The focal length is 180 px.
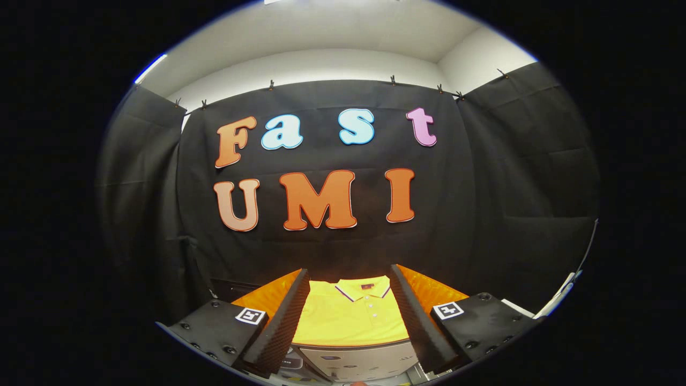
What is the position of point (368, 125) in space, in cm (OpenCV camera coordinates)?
(12.1, -48.8, 91.9)

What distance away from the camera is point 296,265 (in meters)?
0.870

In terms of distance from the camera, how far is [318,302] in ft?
1.361

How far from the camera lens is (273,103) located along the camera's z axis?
863 mm

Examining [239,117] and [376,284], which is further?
[239,117]

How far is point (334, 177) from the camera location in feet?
2.898

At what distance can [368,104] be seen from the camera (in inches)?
36.69

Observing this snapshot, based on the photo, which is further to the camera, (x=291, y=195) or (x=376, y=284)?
(x=291, y=195)

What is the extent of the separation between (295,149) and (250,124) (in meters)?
0.382

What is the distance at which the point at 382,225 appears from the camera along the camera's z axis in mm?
918

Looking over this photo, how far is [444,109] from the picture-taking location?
1.000 m

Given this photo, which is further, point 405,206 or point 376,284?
point 405,206

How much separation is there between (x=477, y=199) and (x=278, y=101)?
4.886ft

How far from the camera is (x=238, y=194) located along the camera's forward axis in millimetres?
836

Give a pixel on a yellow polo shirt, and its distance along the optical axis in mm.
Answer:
(350, 316), 353 mm

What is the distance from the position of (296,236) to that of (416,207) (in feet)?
2.233

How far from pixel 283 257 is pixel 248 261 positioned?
0.241 m

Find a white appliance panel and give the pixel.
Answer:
(353, 362)

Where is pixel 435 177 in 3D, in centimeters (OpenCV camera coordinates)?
(53.4, -15.9, 96.4)
